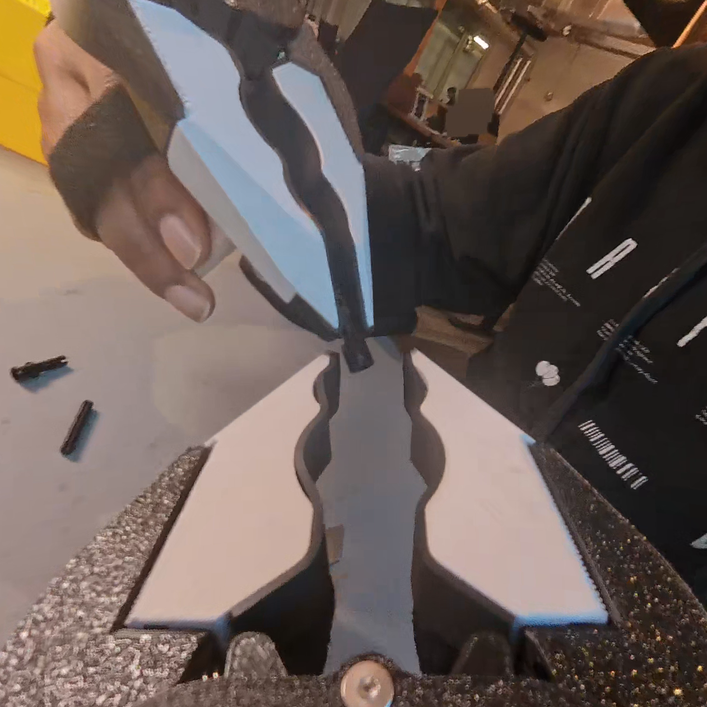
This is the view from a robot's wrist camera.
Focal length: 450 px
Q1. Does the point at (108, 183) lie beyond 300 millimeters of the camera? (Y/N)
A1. N

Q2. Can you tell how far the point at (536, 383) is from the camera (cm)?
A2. Its depth is about 30.3 centimeters.

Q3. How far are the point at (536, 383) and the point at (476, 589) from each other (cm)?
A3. Close to 26.5 centimeters.

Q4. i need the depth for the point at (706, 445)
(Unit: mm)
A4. 212 millimeters from the camera.

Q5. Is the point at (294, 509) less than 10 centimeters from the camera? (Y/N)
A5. Y

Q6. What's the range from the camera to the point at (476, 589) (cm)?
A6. Close to 6.3 centimeters.

